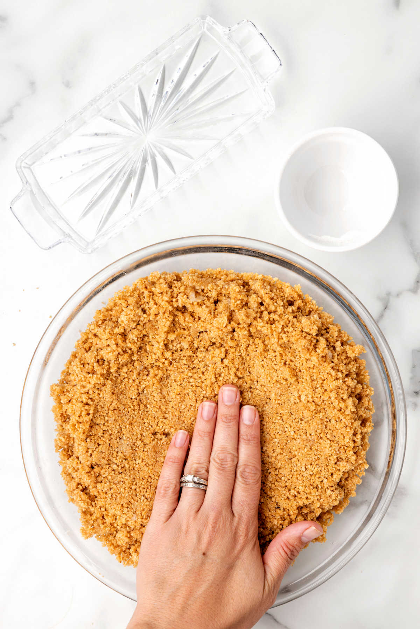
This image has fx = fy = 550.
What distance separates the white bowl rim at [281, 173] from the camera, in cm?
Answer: 36.1 centimetres
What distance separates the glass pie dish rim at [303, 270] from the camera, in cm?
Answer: 36.4 centimetres
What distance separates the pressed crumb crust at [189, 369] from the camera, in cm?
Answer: 34.6 centimetres
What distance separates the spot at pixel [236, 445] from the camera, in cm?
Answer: 34.6 centimetres
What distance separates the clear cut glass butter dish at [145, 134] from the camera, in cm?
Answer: 39.7 centimetres
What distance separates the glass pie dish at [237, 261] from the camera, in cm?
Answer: 36.9 centimetres
